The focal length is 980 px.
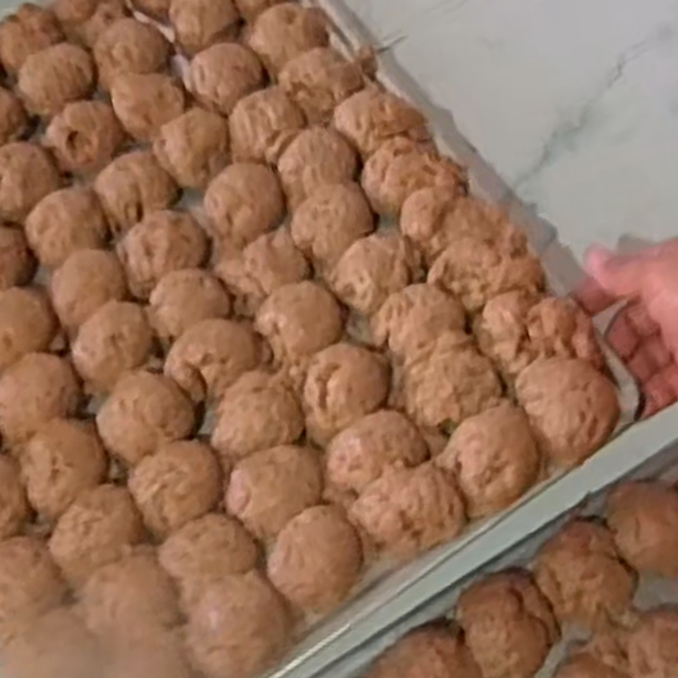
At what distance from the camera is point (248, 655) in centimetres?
46.0

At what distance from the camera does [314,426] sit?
0.503 m

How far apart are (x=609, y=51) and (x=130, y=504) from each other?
39.8cm

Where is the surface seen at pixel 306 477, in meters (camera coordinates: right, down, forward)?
(-0.013, 0.066, 0.488)

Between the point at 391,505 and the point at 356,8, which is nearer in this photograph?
the point at 391,505

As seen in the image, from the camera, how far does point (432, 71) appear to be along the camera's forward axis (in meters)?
0.629

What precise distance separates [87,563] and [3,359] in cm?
12.9

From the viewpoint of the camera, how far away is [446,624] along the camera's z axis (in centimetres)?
48.8

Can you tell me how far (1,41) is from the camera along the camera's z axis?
64.5cm

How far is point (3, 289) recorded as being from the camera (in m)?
0.574

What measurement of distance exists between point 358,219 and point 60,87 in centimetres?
21.5

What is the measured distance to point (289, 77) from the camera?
0.586m

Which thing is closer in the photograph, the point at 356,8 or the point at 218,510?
the point at 218,510

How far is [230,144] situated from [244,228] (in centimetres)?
6.0

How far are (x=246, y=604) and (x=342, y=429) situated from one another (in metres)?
0.092

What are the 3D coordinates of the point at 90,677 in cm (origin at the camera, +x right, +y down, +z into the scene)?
(-10.8, 15.1, 47.9)

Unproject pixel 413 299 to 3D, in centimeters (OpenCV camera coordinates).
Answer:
(3.9, -2.1, 50.1)

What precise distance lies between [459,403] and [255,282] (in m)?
0.138

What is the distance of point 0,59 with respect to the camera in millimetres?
646

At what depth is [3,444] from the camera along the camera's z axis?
554 millimetres

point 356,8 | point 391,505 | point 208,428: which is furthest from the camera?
point 356,8

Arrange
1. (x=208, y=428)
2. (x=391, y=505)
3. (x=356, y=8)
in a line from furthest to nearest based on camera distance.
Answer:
(x=356, y=8) > (x=208, y=428) > (x=391, y=505)
